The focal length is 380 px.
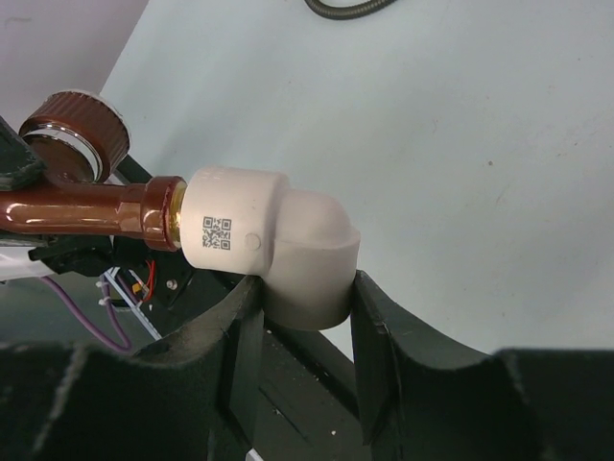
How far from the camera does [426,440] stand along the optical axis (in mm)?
60

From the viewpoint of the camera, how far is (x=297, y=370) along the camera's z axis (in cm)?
42.2

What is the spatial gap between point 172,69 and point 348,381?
496 mm

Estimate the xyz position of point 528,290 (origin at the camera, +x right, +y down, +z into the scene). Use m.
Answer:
(0.199, 0.053, 0.341)

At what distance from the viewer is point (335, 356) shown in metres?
0.411

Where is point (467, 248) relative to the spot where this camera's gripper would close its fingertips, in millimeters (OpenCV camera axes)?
(154, -2, 216)

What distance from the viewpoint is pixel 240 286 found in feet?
0.394

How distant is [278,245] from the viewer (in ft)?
0.395

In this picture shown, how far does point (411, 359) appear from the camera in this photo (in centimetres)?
6.1

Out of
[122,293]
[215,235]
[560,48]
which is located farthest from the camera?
[122,293]

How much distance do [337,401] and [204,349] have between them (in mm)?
368

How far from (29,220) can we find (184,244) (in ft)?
0.192

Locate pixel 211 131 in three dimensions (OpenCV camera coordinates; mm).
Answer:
(-136, -139, 512)

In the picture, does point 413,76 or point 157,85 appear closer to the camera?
point 413,76

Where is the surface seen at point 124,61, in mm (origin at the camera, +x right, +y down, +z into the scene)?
(-303, -277, 602)

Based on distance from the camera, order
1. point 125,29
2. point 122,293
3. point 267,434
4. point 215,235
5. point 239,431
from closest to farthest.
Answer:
point 239,431
point 215,235
point 267,434
point 122,293
point 125,29

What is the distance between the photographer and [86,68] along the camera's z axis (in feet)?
2.073

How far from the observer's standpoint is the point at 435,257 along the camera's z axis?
378 millimetres

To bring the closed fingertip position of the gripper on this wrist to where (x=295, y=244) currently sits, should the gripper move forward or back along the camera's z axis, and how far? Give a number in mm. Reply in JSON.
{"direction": "back", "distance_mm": 30}

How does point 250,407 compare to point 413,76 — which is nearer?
point 250,407

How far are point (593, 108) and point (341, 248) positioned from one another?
0.341 metres

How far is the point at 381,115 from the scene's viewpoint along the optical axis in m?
0.415

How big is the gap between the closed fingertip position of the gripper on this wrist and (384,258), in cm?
26.2

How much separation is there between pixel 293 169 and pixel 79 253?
0.258m

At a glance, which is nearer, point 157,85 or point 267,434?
point 267,434

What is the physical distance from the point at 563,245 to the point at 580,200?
4.3cm

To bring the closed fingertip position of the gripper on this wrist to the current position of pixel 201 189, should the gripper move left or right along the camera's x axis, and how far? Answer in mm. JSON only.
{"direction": "left", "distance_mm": 34}
